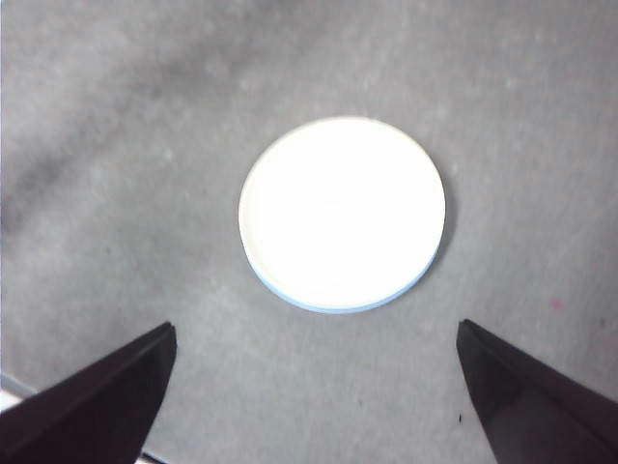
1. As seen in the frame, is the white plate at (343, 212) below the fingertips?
no
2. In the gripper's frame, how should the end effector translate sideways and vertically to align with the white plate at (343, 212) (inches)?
1.1 inches to the right; 3.0 inches down
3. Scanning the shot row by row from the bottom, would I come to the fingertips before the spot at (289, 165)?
yes
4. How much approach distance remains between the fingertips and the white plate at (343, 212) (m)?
0.334 meters
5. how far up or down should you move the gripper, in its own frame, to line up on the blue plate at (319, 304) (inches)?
5.5 inches down
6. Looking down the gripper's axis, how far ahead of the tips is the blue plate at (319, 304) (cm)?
25.0 centimeters
